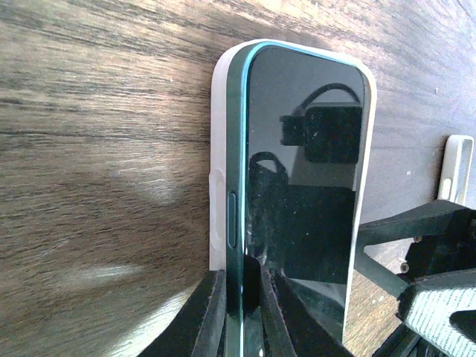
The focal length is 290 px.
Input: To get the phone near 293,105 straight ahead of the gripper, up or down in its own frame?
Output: up
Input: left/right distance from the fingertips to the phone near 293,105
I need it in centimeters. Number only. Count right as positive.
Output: 1.6
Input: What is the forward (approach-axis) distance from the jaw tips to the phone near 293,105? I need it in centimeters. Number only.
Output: 2.1
